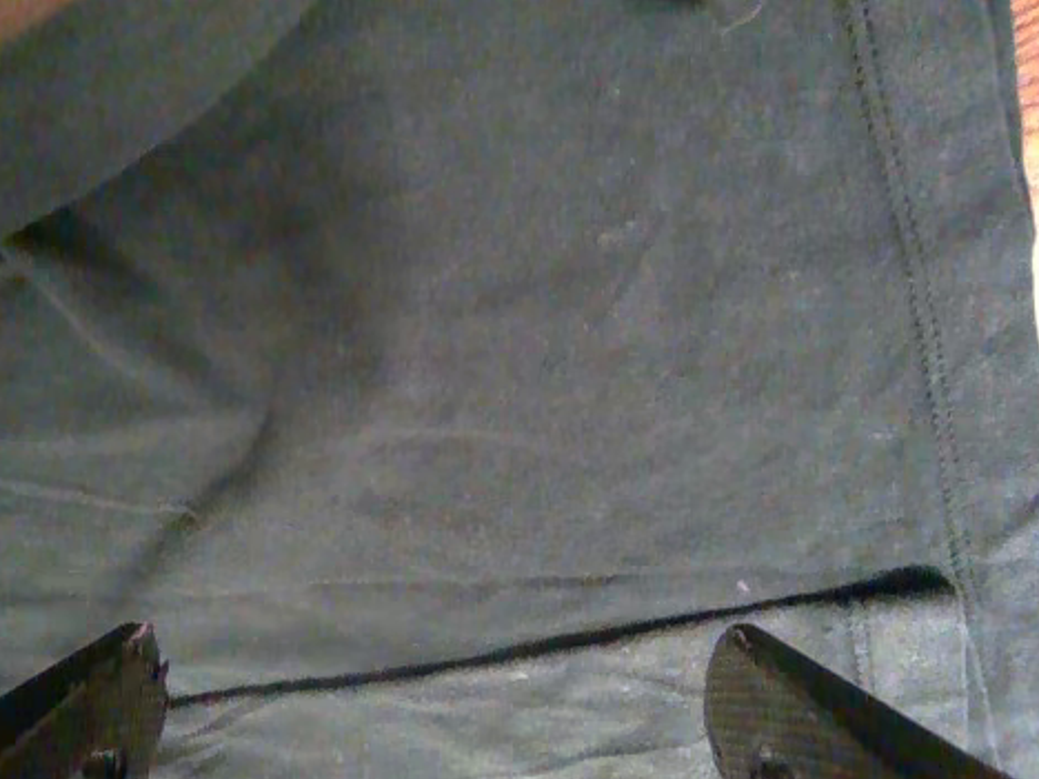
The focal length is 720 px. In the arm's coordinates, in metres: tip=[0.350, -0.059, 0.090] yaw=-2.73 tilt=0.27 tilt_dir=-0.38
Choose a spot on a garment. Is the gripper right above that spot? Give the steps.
Garment: at (509, 362)
Going straight down, the gripper lands at: (509, 438)
Gap right in the picture ≈ -0.001 m
Gap up in the picture ≈ 0.021 m
Picture right, in the arm's axes = (cos(yaw), sin(yaw)) = (cos(-2.73), sin(-2.73)) = (-0.916, -0.400)
Picture up, in the arm's axes = (-sin(yaw), cos(yaw)) = (0.400, -0.916)
Move = gap right × picture right + gap up × picture up = -0.001 × (-0.916, -0.400) + 0.021 × (0.400, -0.916) = (0.009, -0.019) m
Goal = tip + move = (0.350, -0.059) + (0.009, -0.019) = (0.359, -0.078) m
Distance to move = √(0.009² + (-0.019)²) = 0.021 m
Lined up (within 0.02 m)? 0.021 ≥ 0.02, so no
